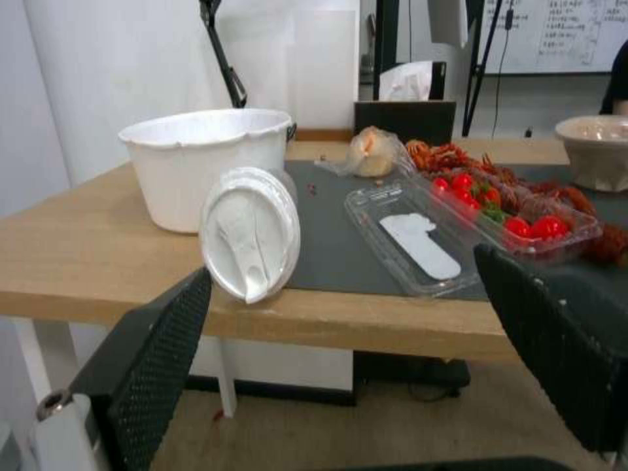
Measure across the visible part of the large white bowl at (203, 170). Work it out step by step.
True size ≈ 18.6 cm
Endpoints: (139, 183), (284, 154)
Size in the image = √((284 - 139)² + (183 - 154)²) = 148 px
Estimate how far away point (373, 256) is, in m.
0.344
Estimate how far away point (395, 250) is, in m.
0.342
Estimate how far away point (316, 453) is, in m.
1.039
